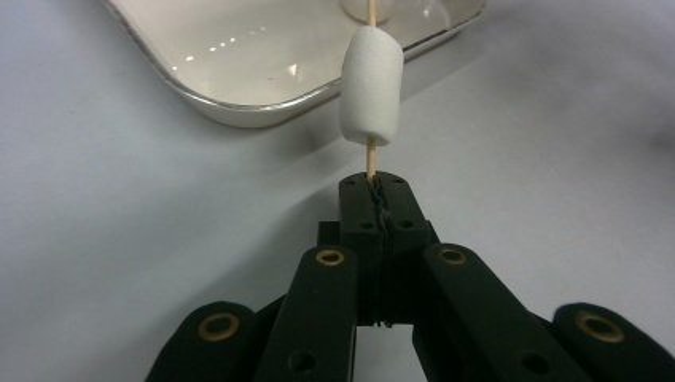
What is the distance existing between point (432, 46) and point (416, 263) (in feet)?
0.394

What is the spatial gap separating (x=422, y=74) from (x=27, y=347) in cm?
15.8

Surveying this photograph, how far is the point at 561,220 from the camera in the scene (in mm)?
133

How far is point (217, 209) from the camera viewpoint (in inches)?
4.14

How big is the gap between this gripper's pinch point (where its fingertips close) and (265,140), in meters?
0.043

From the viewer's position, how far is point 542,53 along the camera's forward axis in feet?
0.587

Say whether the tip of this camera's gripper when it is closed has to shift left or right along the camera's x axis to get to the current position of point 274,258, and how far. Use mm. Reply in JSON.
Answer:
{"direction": "left", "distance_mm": 28}

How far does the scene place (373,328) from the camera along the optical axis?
10.0 centimetres

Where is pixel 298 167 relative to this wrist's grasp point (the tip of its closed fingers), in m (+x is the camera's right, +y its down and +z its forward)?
(-0.023, -0.015, 0.004)

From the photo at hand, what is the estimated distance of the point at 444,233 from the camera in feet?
0.390

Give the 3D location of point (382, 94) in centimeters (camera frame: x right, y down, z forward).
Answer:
(1.0, -2.2, 7.9)

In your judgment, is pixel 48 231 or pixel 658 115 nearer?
pixel 48 231

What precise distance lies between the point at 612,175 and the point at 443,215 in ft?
0.291

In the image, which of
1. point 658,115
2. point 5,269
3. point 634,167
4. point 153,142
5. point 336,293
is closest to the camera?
point 336,293

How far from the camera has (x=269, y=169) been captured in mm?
115

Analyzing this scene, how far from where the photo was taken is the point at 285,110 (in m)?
0.112

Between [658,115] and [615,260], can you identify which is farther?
[658,115]

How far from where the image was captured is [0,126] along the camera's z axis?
4.01 inches

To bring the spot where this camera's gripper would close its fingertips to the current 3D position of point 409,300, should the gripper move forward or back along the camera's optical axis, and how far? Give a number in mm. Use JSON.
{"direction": "back", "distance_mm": 38}

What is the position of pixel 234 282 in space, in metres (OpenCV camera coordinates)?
(-0.029, 0.026, 0.097)

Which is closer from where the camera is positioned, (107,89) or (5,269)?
(5,269)

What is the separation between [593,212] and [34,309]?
187 millimetres

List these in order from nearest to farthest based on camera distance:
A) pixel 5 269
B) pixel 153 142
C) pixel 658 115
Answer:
pixel 5 269 < pixel 153 142 < pixel 658 115

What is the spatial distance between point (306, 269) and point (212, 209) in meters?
0.051

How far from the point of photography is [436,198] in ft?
0.409

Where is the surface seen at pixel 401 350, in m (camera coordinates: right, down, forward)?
(0.018, 0.046, 0.099)

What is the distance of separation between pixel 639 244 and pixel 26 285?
0.204 meters
